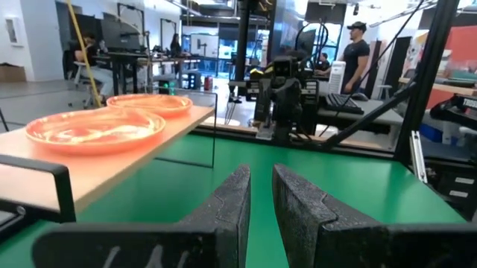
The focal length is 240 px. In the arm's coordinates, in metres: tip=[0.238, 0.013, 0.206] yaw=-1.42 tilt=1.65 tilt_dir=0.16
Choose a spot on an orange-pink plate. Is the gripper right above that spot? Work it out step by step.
Orange-pink plate: at (106, 130)
Where the gripper would land: below the picture
Gap right in the picture ≈ -0.200 m
Gap up in the picture ≈ 0.235 m
Picture right, in the arm's axes = (cos(yaw), sin(yaw)) = (cos(-1.42), sin(-1.42)) = (0.150, -0.989)
Picture up, in the arm's axes = (-sin(yaw), cos(yaw)) = (0.989, 0.150)
Move = gap right × picture right + gap up × picture up = -0.200 × (0.150, -0.989) + 0.235 × (0.989, 0.150) = (0.202, 0.233) m
Target = tip + move = (0.238, 0.013) + (0.202, 0.233) = (0.440, 0.246) m
Length of the move = √(0.202² + 0.233²) = 0.308 m
Lined up (within 0.02 m)? 0.308 ≥ 0.02, so no
